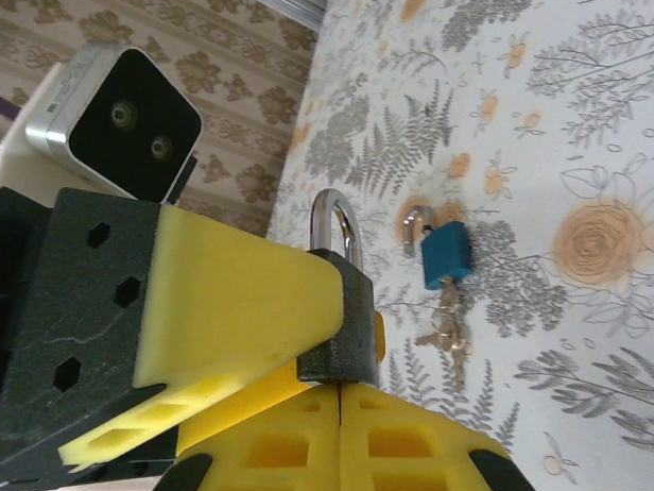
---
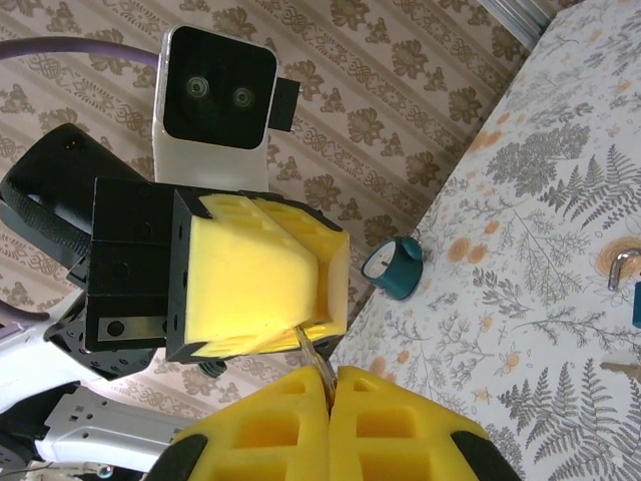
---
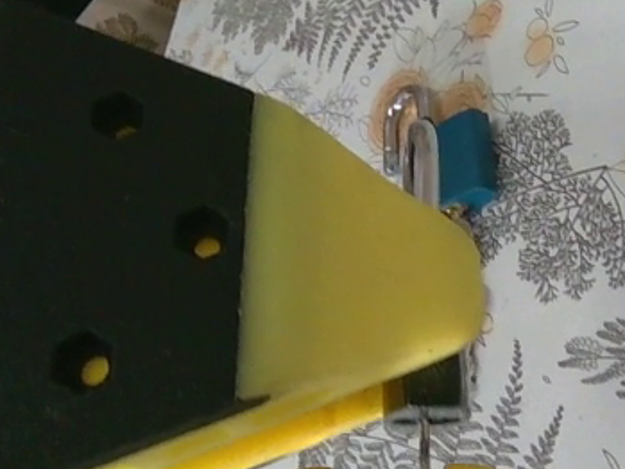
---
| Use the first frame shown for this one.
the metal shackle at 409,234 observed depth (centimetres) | 32.0 |
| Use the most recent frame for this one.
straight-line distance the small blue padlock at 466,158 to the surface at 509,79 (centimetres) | 3.8 |
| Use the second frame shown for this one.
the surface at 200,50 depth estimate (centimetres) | 14.2 |
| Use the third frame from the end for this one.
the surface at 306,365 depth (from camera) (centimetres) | 8.4 |
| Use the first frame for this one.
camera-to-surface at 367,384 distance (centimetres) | 9.1 |
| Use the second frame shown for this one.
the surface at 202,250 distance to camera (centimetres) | 10.2 |
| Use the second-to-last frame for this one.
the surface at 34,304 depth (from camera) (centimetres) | 65.5 |
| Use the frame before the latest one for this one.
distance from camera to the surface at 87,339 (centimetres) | 14.6 |
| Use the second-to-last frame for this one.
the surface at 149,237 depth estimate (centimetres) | 14.6 |
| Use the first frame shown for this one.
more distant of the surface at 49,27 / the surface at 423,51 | surface at 49,27 |
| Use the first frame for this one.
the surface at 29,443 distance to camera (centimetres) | 7.1 |
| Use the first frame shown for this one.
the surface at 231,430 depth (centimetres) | 7.1 |
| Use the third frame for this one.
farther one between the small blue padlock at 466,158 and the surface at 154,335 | small blue padlock at 466,158 |
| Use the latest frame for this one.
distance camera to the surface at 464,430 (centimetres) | 23.9 |
